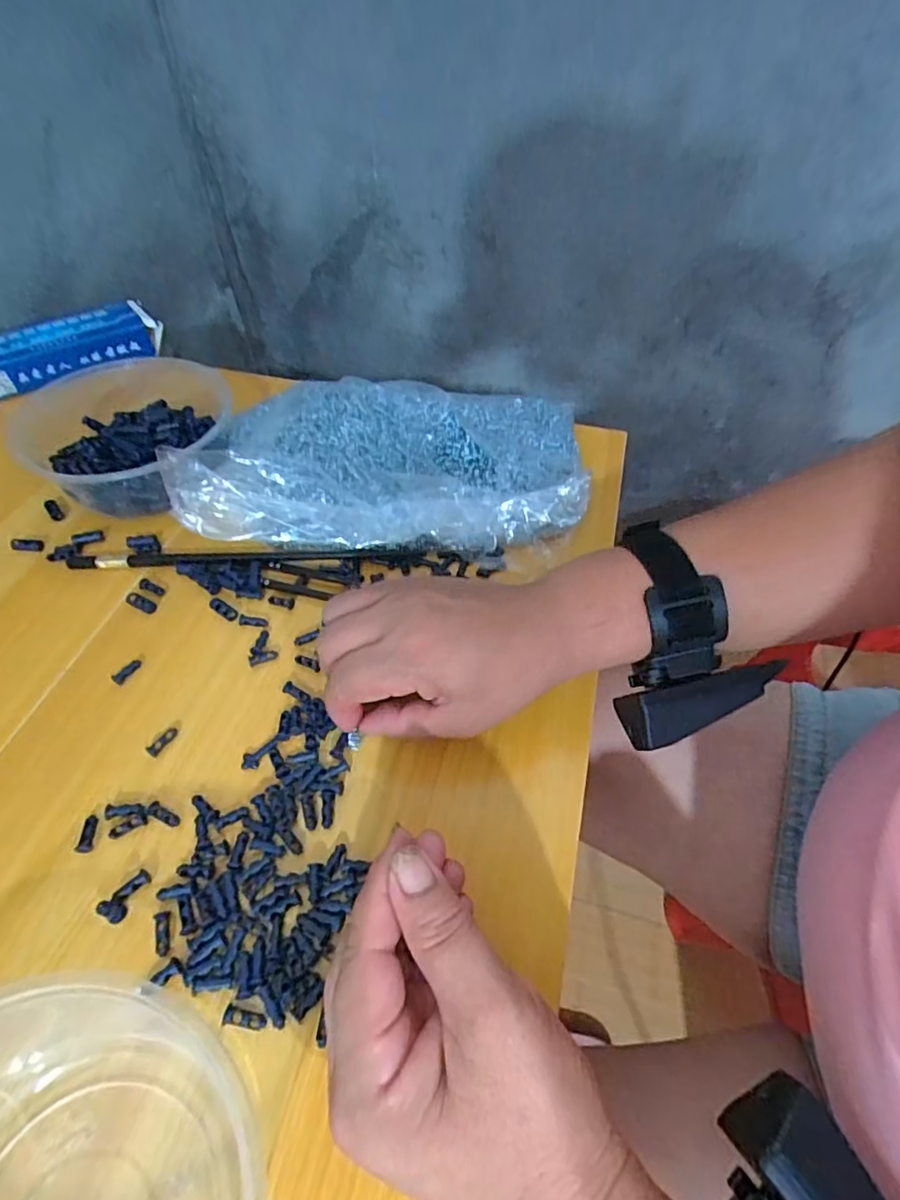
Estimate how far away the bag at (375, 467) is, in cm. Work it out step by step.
Endpoints: (159, 461), (588, 475)
Physical size ≈ 30.0 cm
Size in pixels = √((588 - 159)² + (475 - 461)²) = 429 px
Focal length ≈ 570 px
Distance from the camera = focal length · physical size / size in pixels = 570 · 30.0 / 429 = 39.9 cm
